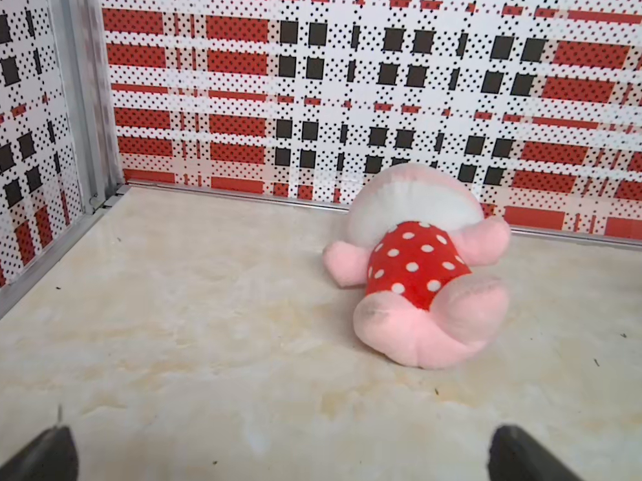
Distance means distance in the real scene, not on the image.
The direct distance between pixel x=108, y=197 and pixel x=621, y=213 works out to twenty-four inches.
The estimated distance from pixel x=368, y=274 to pixel x=377, y=120 is nine inches.
Checking pixel x=399, y=414 against pixel x=377, y=120, the one with less depth is pixel x=399, y=414.
